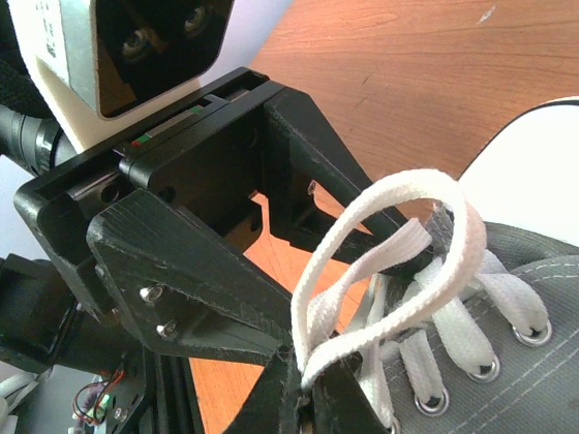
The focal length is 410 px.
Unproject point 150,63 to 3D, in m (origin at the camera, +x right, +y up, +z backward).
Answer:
(-0.036, 0.040, -0.107)

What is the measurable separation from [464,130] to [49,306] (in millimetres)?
365

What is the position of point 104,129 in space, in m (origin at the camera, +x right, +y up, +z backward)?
(-0.059, 0.028, -0.132)

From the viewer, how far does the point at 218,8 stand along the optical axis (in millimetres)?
111

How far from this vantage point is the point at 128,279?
0.375ft

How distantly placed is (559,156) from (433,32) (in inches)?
7.84

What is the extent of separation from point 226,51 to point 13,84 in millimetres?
539

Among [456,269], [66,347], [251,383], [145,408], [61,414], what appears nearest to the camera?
[456,269]

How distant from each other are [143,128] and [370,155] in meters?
0.17

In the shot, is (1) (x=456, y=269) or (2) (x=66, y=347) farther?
(2) (x=66, y=347)

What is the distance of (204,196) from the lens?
0.14 metres

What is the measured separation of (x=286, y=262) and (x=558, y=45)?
20.1cm

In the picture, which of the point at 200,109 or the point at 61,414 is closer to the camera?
the point at 200,109

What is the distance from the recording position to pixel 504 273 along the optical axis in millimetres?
114

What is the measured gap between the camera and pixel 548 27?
0.669 ft

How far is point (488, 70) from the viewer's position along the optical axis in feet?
0.73

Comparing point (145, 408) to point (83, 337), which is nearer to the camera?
point (145, 408)

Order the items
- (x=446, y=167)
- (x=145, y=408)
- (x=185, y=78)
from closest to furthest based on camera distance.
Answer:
(x=185, y=78) → (x=446, y=167) → (x=145, y=408)

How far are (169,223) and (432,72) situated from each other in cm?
21.9

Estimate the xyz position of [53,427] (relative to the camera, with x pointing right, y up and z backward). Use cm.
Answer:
(-30.1, -26.8, -51.6)

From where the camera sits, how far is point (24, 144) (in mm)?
164

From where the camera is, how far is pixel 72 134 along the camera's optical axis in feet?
0.43

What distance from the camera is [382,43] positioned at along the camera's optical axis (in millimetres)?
331
